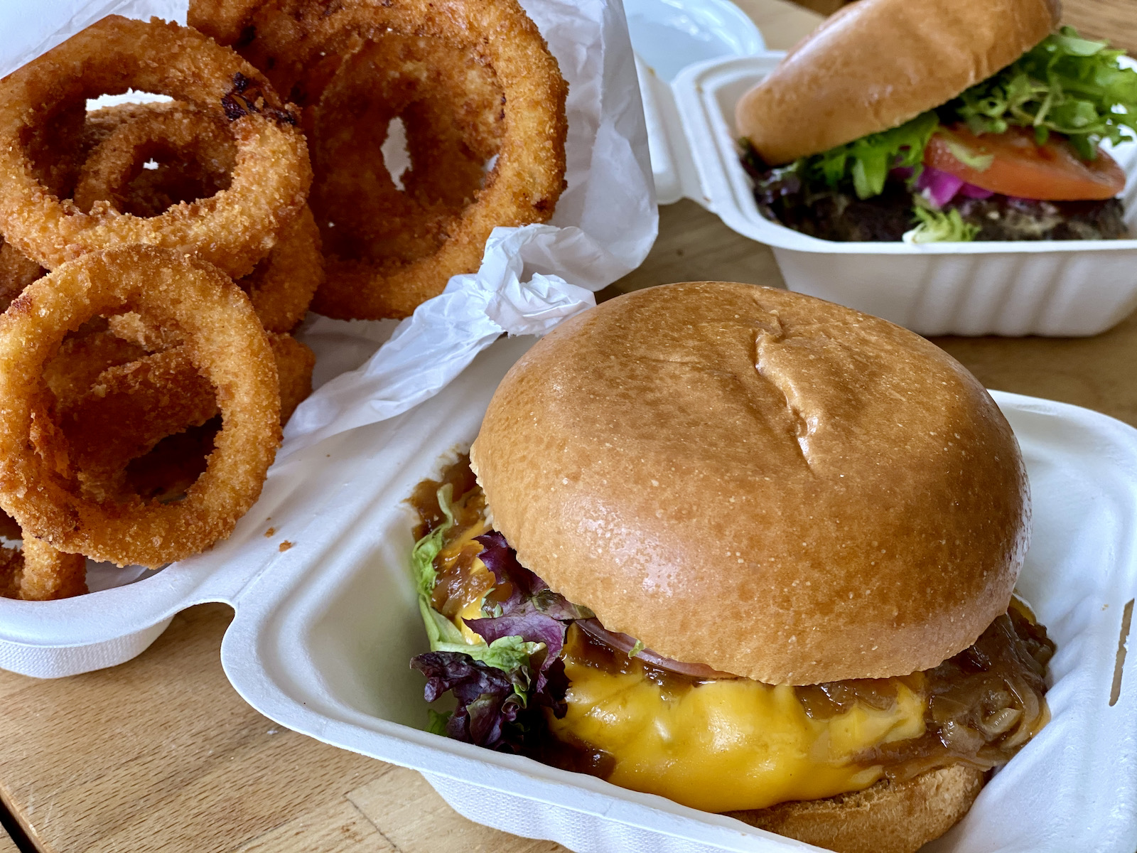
Actual length of the glossy bun crust seen at (757, 483), please. [cm] Reply in plain English.
Roughly 10.6 centimeters.
Between the tomato slice seen at (1025, 164) and the glossy bun crust seen at (757, 483), which is nearer the lens? Reply in plain English.
The nearer one is the glossy bun crust.
